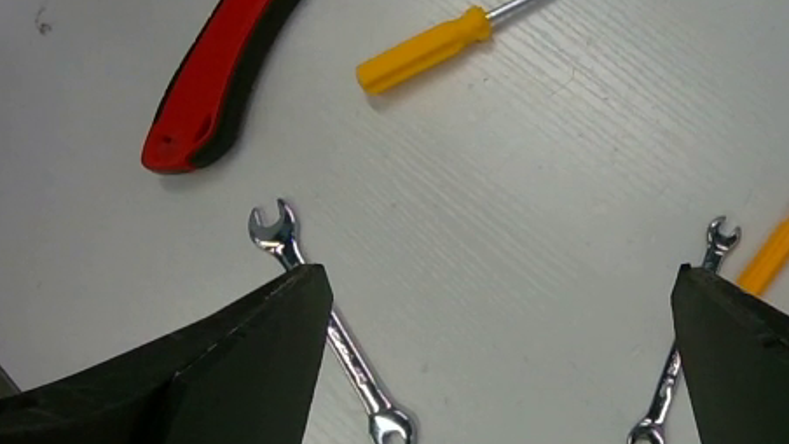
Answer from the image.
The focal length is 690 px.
The side of the image the yellow handle at (407, 60) must move toward to reach the silver wrench at (276, 238) is the left.
The side of the image the silver wrench at (276, 238) must move toward to reach the thinner wrench at (648, 430) is the right.
Looking at the image, the silver wrench at (276, 238) is positioned relative to the thinner wrench at (648, 430) in this vertical direction: up.
Vertical direction in the photo, the yellow handle at (407, 60) to the silver wrench at (276, 238): down.
